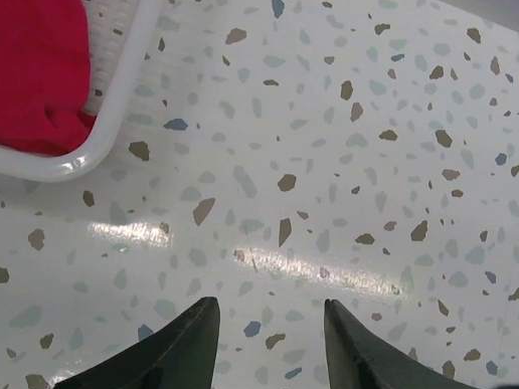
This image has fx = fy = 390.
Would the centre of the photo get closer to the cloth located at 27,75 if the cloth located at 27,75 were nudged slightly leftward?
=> No
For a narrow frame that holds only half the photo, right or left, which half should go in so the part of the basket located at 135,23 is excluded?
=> Right
